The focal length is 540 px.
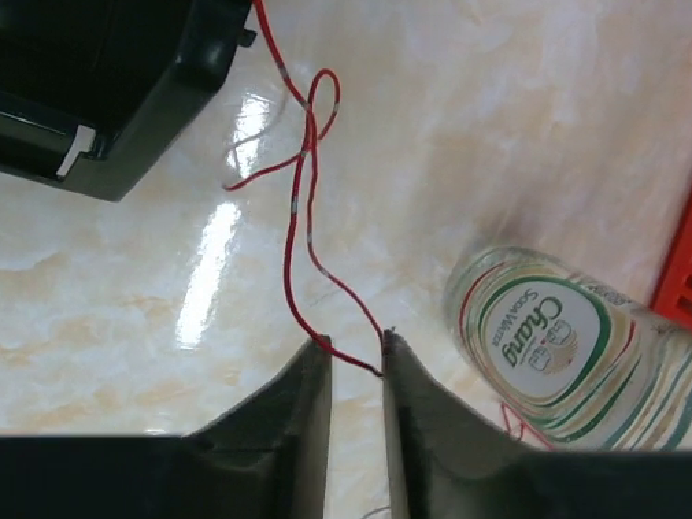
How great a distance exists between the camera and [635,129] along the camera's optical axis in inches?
10.35

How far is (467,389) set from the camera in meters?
0.292

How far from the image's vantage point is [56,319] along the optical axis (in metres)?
0.174

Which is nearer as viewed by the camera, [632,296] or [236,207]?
[236,207]

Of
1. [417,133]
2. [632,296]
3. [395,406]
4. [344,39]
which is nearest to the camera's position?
[395,406]

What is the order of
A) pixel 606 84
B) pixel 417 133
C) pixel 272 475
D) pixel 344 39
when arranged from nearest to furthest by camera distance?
pixel 272 475
pixel 344 39
pixel 417 133
pixel 606 84

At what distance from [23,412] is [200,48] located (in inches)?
6.09

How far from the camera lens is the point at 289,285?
0.688 ft

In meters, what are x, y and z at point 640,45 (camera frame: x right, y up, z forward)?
(0.133, 0.096, 0.241)

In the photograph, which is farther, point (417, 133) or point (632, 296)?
point (632, 296)

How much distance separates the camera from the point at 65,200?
0.161 meters

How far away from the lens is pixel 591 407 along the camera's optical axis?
0.584 ft

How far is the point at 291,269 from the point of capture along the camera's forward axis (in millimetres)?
207

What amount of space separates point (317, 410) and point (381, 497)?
0.235 meters

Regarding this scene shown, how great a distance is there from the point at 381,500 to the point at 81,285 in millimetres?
211

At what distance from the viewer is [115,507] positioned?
0.102 feet

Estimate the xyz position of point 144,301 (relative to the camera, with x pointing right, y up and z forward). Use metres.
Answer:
(-0.070, -0.015, 0.186)

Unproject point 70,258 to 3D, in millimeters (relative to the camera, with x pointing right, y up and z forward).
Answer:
(-87, 0, 168)

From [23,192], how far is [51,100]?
0.181ft

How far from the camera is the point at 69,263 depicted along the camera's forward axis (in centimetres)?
16.9

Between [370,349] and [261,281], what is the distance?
6.9cm

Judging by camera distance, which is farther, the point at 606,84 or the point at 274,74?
the point at 606,84

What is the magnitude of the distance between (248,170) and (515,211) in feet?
0.427
